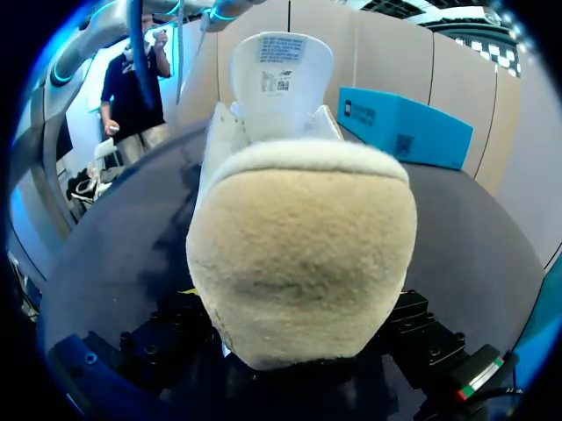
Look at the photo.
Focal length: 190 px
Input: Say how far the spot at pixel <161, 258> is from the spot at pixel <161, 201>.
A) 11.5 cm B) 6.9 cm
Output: A
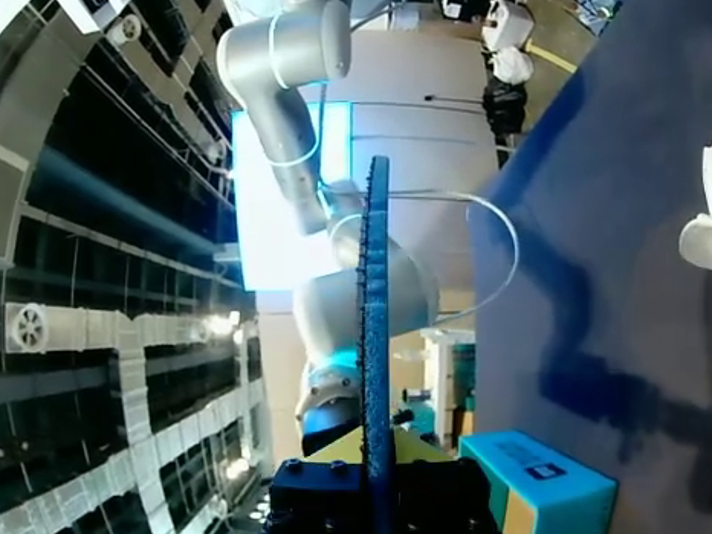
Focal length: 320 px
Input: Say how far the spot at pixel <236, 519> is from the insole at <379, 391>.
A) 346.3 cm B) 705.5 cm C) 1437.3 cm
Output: B
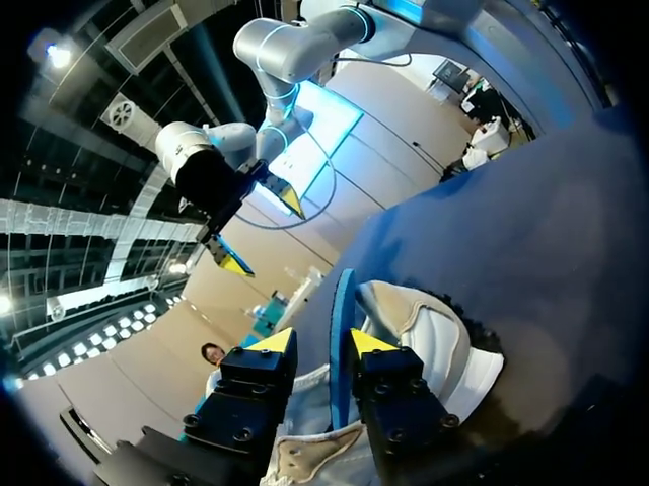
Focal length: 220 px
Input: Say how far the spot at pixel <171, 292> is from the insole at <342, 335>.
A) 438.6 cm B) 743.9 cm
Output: B
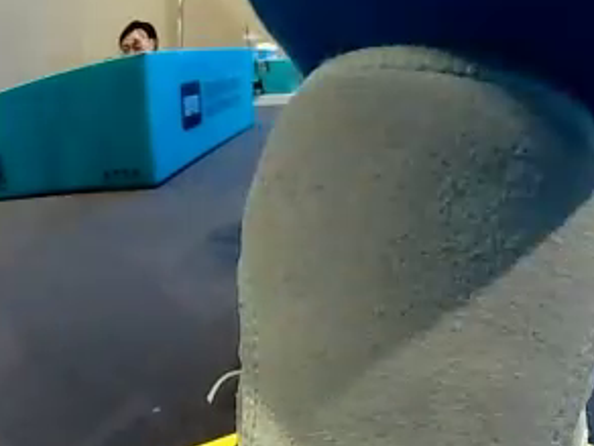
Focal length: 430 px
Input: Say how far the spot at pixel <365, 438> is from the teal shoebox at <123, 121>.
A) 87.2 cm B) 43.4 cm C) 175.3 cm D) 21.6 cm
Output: B
